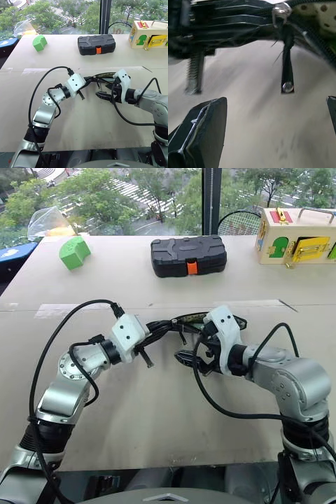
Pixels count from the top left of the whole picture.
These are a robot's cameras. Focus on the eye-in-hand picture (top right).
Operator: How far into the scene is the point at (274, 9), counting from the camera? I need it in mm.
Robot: Maybe 99 mm.
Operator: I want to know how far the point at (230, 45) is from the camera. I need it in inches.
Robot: I'd say 5.1 in.
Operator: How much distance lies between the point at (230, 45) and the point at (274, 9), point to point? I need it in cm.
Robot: I get 4.7 cm.
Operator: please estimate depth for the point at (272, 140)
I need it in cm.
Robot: I'd say 15.5 cm.
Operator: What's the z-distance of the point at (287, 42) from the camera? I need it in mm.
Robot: About 108 mm from the camera.
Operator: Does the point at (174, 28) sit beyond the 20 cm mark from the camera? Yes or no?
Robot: No.
